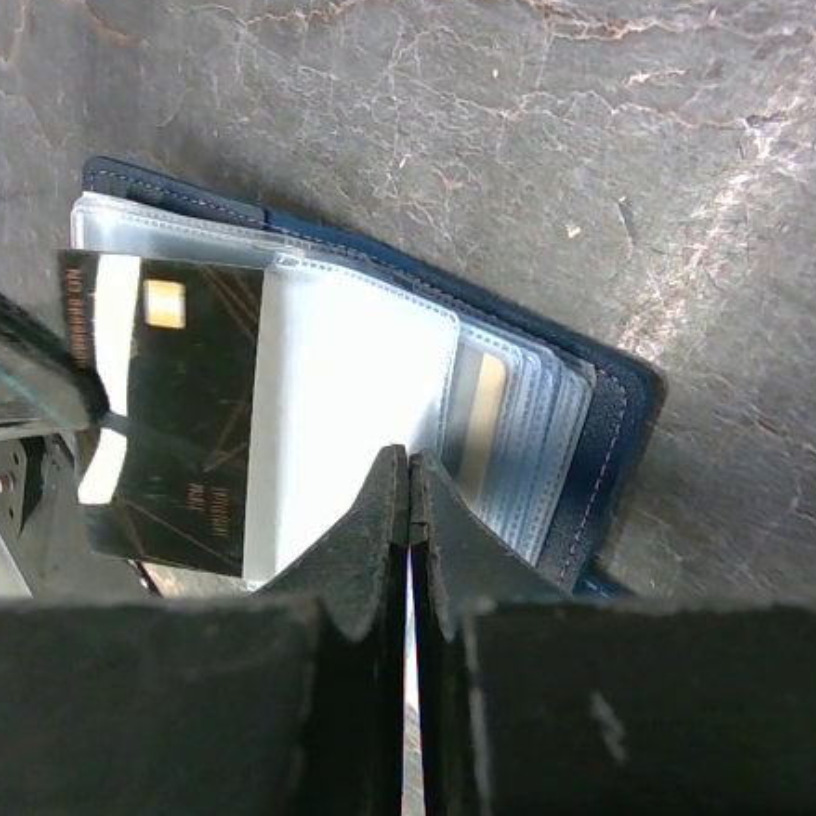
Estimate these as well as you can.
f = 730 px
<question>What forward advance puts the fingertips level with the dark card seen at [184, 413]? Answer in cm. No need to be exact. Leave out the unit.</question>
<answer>3</answer>
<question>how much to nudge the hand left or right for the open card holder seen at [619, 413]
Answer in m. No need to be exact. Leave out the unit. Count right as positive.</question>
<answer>0.04</answer>
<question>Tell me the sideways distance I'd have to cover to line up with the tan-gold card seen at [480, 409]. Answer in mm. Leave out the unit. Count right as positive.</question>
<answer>14</answer>
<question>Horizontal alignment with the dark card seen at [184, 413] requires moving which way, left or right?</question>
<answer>left</answer>
